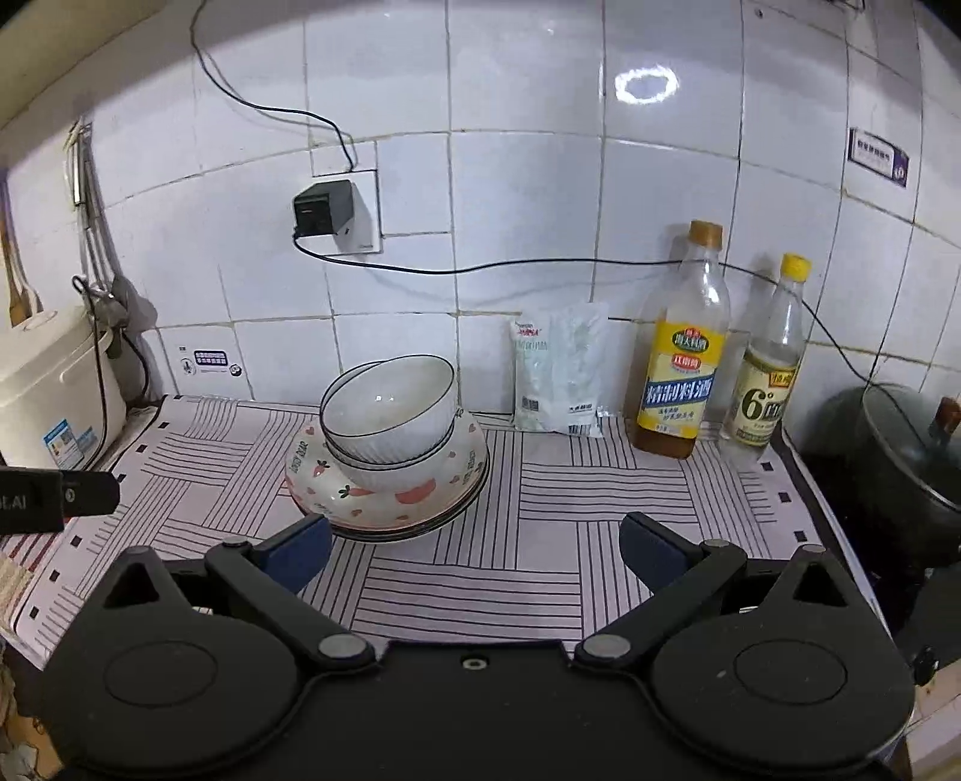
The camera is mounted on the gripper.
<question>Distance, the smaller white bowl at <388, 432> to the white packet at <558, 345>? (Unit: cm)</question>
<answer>21.3 centimetres</answer>
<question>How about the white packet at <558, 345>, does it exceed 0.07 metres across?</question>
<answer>Yes</answer>
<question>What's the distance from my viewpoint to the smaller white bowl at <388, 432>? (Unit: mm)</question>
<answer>340 millimetres</answer>
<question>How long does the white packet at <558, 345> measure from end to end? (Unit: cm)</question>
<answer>13.9 centimetres</answer>
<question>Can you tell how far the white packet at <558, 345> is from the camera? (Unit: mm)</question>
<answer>462 millimetres</answer>
